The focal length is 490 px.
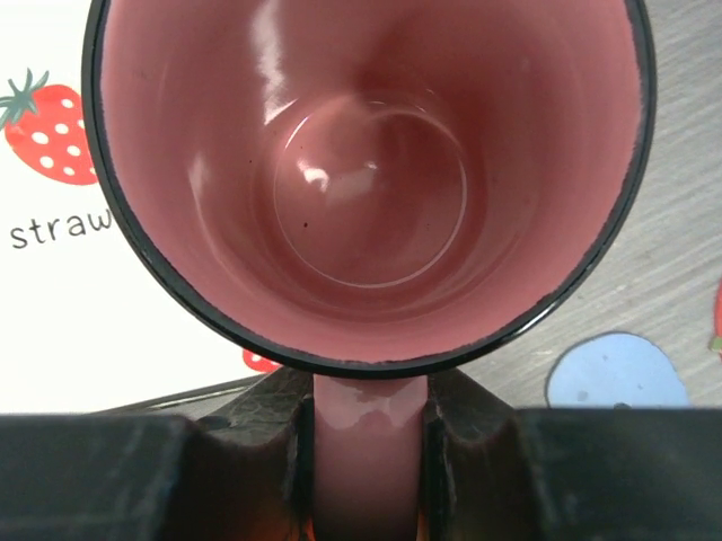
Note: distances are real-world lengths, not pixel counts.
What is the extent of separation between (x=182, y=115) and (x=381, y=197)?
6.3cm

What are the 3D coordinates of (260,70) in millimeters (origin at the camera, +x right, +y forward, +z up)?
(-23, 115, 47)

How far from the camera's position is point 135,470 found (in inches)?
1.34

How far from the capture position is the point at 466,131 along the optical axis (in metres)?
0.130

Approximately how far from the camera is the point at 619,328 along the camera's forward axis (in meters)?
0.281

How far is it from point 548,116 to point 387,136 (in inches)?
2.21

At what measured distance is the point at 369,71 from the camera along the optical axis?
0.434 feet

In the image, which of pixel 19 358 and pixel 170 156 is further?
pixel 19 358

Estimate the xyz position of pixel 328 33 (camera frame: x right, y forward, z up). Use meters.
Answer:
(-0.007, 0.116, 0.056)

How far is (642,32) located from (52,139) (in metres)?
0.278

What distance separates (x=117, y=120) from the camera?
0.269ft

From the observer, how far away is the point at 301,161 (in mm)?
143

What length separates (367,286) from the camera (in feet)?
0.473

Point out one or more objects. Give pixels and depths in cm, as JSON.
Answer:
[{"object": "pink mug", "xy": [367, 169], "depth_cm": 14.5}]

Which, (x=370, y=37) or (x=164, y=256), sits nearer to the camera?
(x=164, y=256)

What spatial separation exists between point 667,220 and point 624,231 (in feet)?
0.089

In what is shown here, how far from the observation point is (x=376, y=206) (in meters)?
0.146

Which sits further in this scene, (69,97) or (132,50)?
(69,97)
